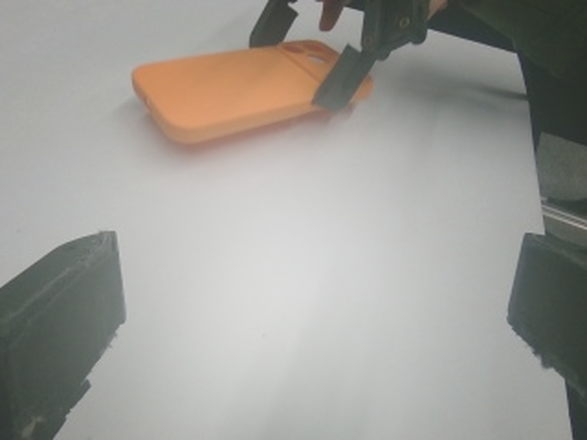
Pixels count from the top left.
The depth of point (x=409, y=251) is two hundred eighteen millimetres.
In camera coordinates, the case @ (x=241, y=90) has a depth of two hundred forty-four millimetres.
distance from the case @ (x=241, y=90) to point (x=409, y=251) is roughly one hundred thirty-eight millimetres
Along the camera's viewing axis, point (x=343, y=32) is three hundred eighty-six millimetres out.
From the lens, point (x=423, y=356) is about one hundred seventy-eight millimetres away.
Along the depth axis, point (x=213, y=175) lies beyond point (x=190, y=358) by seventy-three millimetres.
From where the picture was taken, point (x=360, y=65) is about two hundred thirty-four millimetres away.
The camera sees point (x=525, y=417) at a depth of one hundred sixty-eight millimetres.
